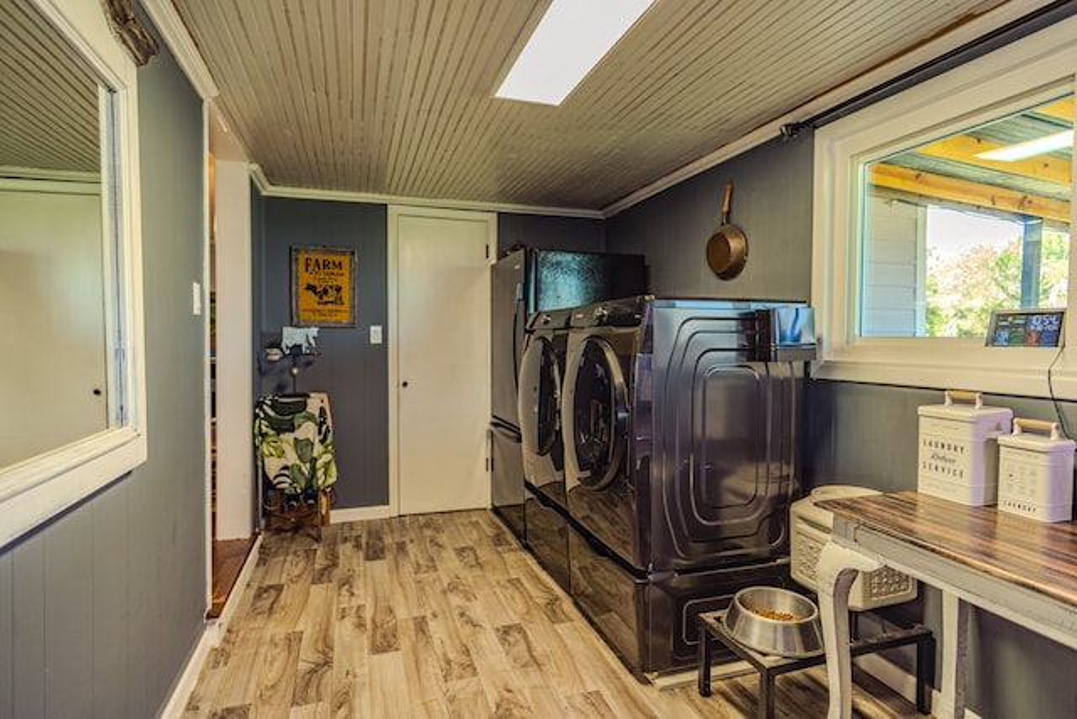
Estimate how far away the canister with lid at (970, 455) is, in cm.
167.1
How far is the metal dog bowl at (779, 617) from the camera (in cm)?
192.4
